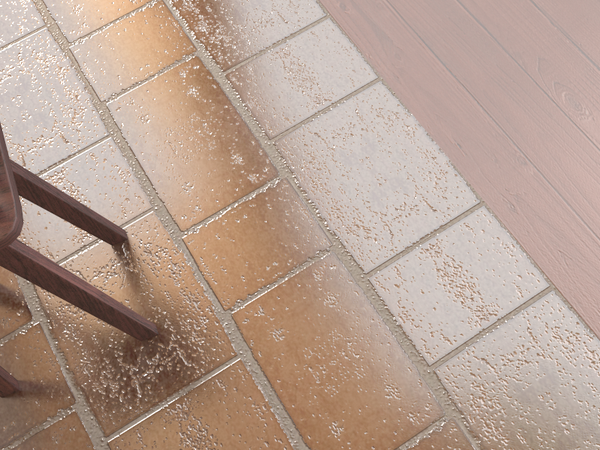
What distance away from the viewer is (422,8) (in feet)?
7.25

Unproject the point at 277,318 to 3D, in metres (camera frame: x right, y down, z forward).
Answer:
(-0.06, 0.26, 1.85)

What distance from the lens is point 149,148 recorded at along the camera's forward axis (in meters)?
2.06

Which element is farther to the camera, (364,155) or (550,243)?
(364,155)

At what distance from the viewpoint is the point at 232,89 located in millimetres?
2131

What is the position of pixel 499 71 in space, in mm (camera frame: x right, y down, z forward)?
(632, -485, 2104)

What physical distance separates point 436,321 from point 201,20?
126 cm

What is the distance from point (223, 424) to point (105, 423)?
314 mm

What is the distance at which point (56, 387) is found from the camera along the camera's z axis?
71.2 inches

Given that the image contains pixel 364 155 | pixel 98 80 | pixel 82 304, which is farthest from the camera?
pixel 98 80

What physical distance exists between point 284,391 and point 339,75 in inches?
39.4

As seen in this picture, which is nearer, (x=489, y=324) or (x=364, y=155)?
(x=489, y=324)

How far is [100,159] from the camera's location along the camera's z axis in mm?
2058

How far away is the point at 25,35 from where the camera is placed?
88.6 inches

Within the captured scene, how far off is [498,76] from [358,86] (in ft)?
1.44

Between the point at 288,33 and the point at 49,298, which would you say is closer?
the point at 49,298

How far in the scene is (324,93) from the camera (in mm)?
2106

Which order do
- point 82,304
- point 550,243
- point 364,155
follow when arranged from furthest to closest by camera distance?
1. point 364,155
2. point 550,243
3. point 82,304

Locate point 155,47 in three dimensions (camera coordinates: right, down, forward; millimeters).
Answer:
(-483, -593, 2205)

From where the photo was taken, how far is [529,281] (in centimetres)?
185

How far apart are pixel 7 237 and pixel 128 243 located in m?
0.90

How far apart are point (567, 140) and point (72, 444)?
1642mm

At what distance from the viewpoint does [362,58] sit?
2.15 metres
